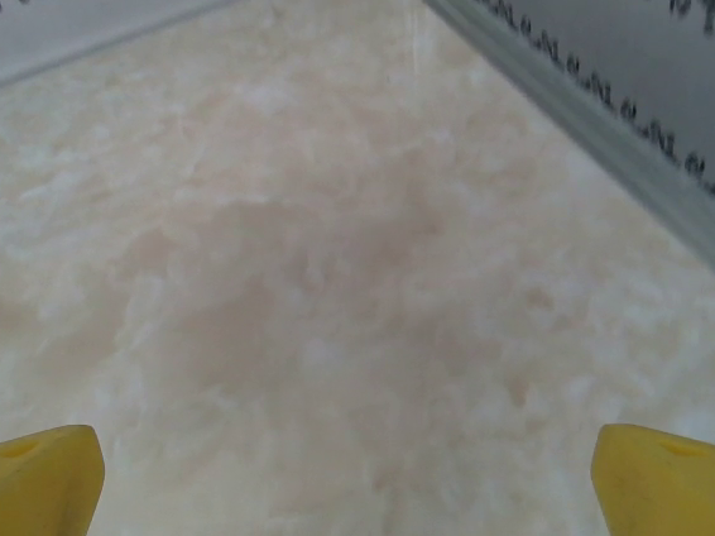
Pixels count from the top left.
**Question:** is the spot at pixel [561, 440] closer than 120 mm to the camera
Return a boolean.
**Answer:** False

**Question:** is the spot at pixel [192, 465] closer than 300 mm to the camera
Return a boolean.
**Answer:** True

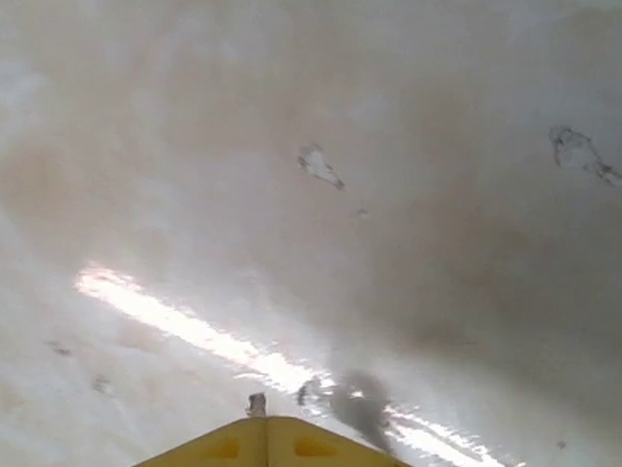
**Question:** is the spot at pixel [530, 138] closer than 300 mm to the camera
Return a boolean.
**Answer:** True

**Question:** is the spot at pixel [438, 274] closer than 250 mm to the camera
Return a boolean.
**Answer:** True

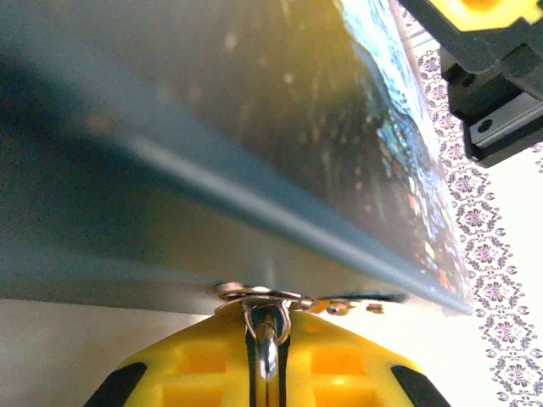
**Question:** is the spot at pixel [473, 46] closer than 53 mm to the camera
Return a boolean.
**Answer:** False

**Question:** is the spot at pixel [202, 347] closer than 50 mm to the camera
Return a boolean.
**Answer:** False

